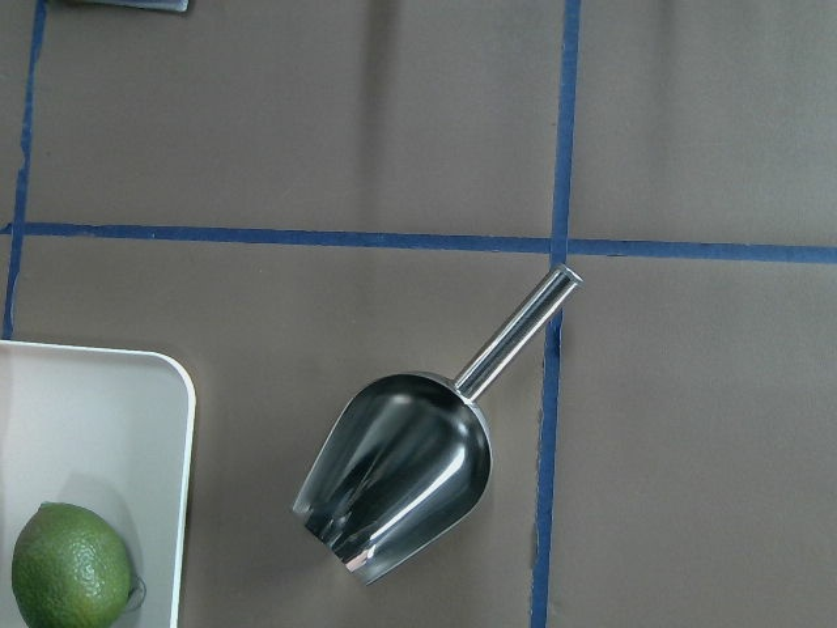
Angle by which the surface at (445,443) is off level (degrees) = 8
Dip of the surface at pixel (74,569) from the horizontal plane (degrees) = 43
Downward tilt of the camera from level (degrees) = 80
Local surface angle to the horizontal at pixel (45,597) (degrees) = 8
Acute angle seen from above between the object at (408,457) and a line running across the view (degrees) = 43
